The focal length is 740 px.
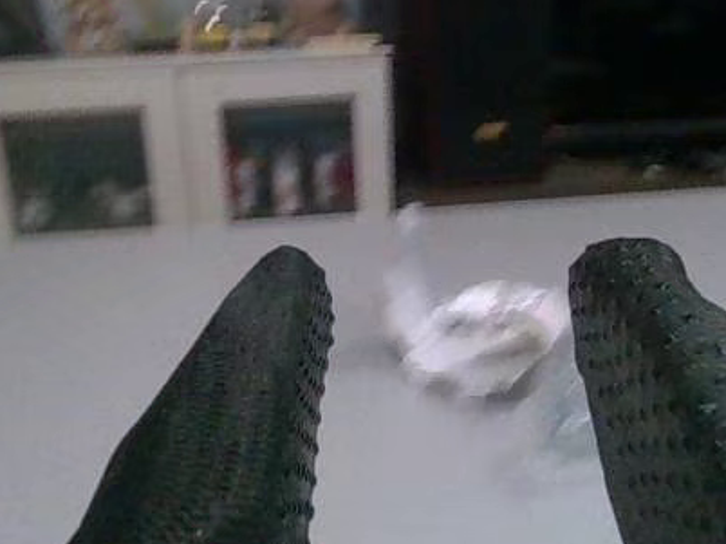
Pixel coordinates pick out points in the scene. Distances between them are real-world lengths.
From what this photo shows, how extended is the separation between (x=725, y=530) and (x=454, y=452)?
1.238 ft

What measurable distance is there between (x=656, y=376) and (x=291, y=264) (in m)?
0.044

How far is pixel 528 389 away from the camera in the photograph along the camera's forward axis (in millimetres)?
490

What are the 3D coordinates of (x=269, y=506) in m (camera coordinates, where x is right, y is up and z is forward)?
(-0.008, -0.020, 0.063)

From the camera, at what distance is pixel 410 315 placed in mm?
524

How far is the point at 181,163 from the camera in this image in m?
1.223

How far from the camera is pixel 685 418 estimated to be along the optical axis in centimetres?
6.7

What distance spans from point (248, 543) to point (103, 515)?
0.012 metres

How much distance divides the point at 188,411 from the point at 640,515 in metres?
0.048

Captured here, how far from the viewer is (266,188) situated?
132.0 centimetres

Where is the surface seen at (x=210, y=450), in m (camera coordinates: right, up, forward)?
(-0.013, -0.015, 0.063)

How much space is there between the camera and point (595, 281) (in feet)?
0.307

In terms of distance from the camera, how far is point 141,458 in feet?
0.208

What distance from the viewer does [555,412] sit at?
1.518ft

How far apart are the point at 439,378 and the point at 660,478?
428 millimetres

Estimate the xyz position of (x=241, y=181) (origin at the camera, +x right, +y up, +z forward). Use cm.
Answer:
(-21.7, 16.1, 130.5)

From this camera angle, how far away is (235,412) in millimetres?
66
